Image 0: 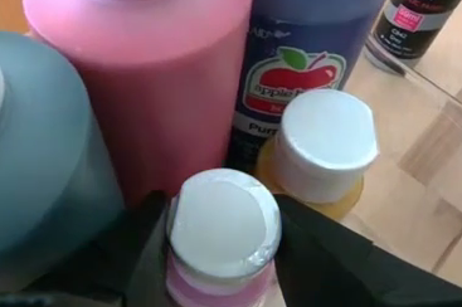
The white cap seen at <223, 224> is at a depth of 9.2 centimetres.
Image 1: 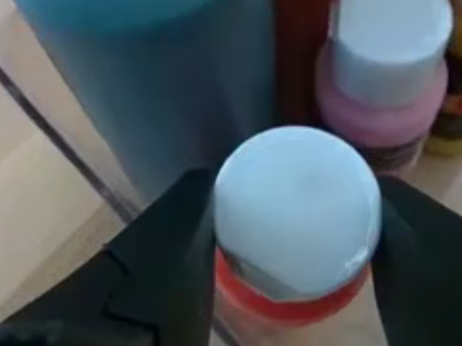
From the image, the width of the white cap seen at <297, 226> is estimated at 2.5 centimetres.
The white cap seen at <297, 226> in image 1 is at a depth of 9.4 centimetres.
